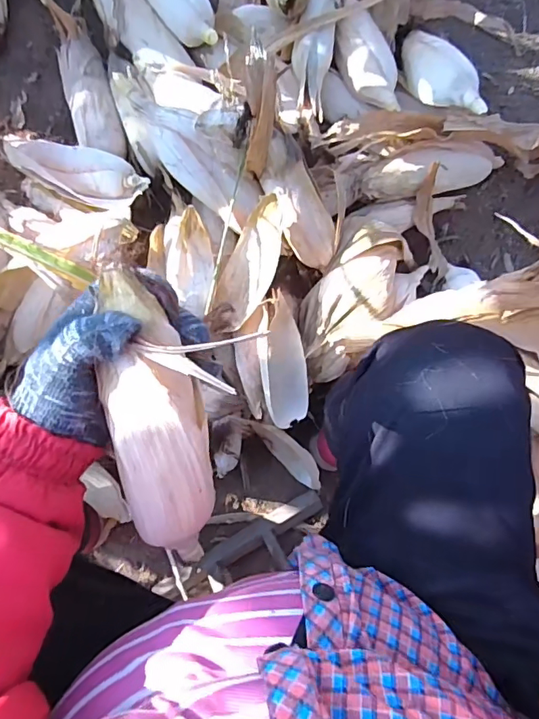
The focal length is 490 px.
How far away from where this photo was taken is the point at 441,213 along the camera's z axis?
30.69 inches

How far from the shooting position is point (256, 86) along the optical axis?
0.502 meters

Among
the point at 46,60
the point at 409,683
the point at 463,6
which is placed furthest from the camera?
the point at 463,6

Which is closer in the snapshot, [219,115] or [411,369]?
[411,369]

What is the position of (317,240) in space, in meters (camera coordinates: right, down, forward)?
(0.067, -0.164, 0.671)

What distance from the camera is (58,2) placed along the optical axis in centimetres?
74.5

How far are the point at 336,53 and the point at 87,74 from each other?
1.182 feet

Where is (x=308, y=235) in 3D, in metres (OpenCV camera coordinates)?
(0.053, -0.169, 0.665)

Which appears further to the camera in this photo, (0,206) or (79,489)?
(0,206)

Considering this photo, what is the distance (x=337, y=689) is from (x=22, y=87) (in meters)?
0.877

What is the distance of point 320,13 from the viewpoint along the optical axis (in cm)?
69.1

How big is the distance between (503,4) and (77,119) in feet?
2.451

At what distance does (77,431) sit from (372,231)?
490 millimetres

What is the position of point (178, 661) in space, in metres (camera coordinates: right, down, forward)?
(-0.056, 0.186, 0.300)

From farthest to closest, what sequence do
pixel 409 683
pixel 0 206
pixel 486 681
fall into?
pixel 0 206
pixel 486 681
pixel 409 683

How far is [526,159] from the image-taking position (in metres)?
0.766

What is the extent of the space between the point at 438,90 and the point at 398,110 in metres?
0.063

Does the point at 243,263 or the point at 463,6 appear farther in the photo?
the point at 463,6

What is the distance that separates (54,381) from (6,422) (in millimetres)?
46

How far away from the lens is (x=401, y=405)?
366mm

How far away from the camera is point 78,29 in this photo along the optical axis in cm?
72.8

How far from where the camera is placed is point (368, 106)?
2.274 feet

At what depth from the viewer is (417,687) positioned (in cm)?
25.1
